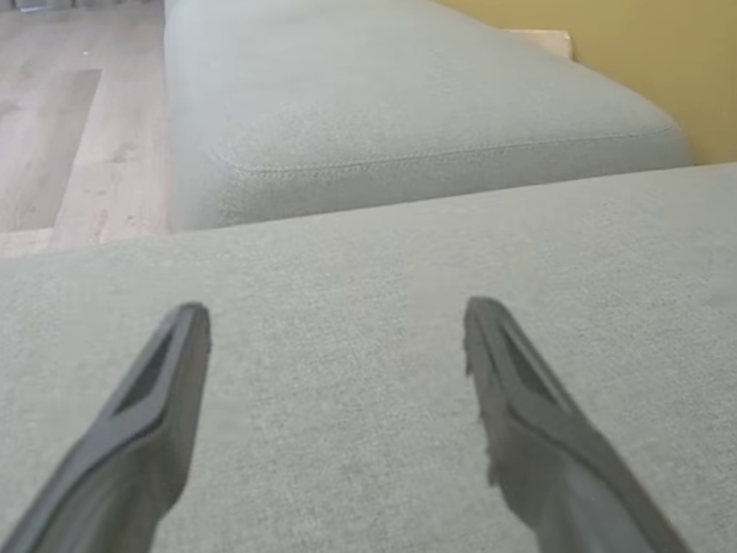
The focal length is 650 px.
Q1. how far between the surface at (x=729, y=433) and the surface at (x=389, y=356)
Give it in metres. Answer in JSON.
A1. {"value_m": 0.14}

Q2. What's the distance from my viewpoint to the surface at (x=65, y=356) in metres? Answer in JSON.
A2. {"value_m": 0.29}

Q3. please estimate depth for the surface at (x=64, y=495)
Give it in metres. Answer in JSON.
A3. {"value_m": 0.07}

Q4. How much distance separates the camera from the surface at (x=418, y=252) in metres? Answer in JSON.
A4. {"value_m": 0.38}

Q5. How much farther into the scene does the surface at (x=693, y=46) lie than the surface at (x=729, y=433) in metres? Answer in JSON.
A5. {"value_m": 0.52}

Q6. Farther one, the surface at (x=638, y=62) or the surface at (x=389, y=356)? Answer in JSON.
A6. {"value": "surface at (x=638, y=62)"}

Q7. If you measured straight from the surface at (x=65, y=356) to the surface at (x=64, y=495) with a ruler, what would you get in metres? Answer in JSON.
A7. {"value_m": 0.25}

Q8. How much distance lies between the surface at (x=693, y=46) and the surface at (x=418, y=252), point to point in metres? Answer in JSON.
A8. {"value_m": 0.60}

